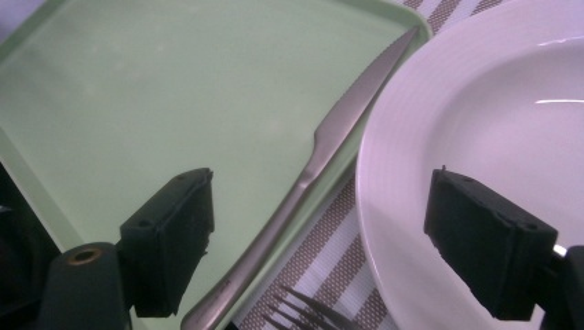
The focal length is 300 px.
camera-nearest of the point at (372, 257) and the point at (555, 171): point at (372, 257)
camera depth of the steel knife at (331, 131) (inches): 7
the plate at (497, 103) camera range (inches): 6
the fork at (303, 310) camera range (inches): 6
camera-to-point at (400, 201) distance (inches): 6
the point at (548, 173) depth from viewpoint (inches): 6
the point at (521, 200) depth estimate (inches): 6
